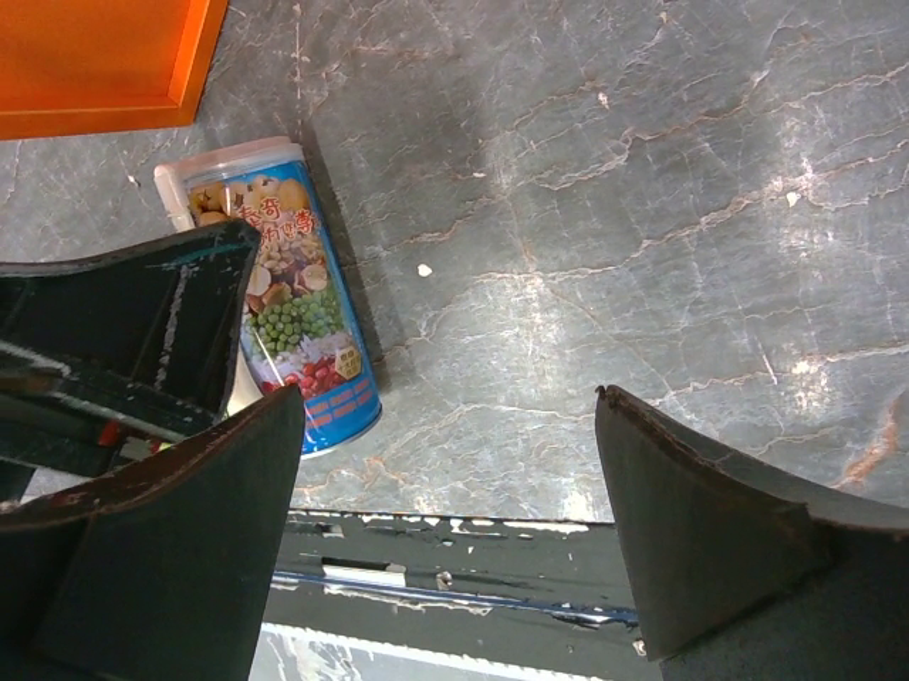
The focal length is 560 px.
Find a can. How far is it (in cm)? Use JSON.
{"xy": [301, 336], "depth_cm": 25.5}
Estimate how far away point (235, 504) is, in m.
0.103
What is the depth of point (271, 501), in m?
0.124
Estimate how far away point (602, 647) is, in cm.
31.9
